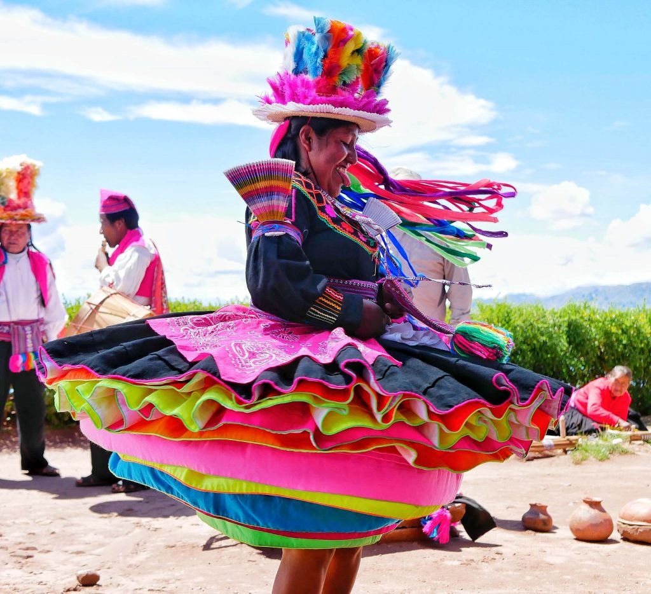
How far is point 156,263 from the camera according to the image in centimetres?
617

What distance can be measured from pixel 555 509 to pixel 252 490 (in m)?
4.58

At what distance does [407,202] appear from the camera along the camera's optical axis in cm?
331

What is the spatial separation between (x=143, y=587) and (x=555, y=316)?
27.0 ft

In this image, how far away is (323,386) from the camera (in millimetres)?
2064

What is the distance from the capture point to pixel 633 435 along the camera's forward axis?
8867 millimetres

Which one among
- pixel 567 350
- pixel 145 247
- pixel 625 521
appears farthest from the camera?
pixel 567 350

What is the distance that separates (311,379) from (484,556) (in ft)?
10.4

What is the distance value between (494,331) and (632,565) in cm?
283

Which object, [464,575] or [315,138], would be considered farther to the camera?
[464,575]

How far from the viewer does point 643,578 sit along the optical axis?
438 cm

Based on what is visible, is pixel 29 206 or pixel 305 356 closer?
pixel 305 356

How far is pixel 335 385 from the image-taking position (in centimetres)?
204

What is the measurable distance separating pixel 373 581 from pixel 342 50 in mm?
2804

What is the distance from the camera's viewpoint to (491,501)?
6348 millimetres

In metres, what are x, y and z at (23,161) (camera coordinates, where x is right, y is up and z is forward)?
(-2.63, 1.18, 6.87)

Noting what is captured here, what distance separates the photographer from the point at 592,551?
4938 mm

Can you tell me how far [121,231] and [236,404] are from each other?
4525mm

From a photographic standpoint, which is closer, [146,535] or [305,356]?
[305,356]

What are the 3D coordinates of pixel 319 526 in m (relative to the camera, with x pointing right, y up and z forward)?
(-0.02, -0.68, 2.32)

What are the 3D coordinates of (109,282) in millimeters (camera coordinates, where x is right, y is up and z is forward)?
(-1665, 110, 6090)

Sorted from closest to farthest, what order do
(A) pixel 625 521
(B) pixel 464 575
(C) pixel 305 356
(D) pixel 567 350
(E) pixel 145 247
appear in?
(C) pixel 305 356
(B) pixel 464 575
(A) pixel 625 521
(E) pixel 145 247
(D) pixel 567 350

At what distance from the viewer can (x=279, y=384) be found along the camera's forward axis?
206cm
